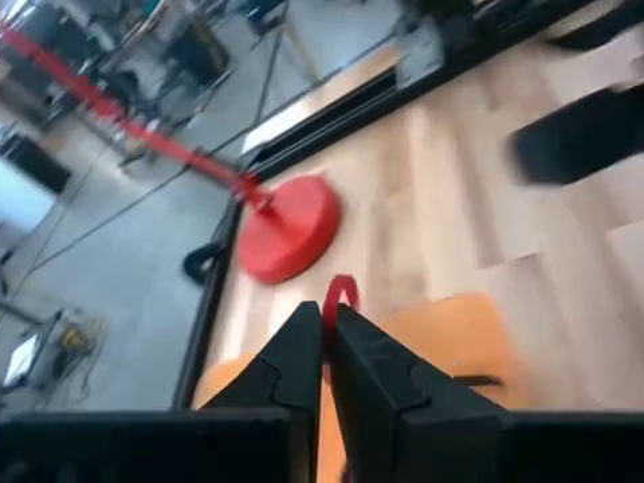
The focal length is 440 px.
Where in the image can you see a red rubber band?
(341, 291)

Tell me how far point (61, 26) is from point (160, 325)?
322.2cm

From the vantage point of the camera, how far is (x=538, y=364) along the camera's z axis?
0.950 feet

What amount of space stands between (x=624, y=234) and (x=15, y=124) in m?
5.657

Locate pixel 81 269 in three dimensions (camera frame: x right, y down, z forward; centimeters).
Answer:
(-210.4, 24.1, 361.3)

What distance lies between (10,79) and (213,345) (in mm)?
5421

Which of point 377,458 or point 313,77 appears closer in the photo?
point 377,458

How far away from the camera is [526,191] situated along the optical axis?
0.374 metres

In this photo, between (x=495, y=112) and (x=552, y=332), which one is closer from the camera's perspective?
(x=552, y=332)

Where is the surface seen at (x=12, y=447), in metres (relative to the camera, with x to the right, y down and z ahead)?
(-0.025, 0.017, 0.033)

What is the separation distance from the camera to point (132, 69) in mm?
4300

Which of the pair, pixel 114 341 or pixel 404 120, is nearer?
pixel 404 120

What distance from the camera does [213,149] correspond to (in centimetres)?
333.6

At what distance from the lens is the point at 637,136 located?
175 mm

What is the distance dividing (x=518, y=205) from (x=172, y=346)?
206.8 cm

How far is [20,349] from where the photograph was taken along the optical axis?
2.990 meters

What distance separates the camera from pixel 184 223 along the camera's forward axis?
2.900 m

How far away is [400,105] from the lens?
0.557m
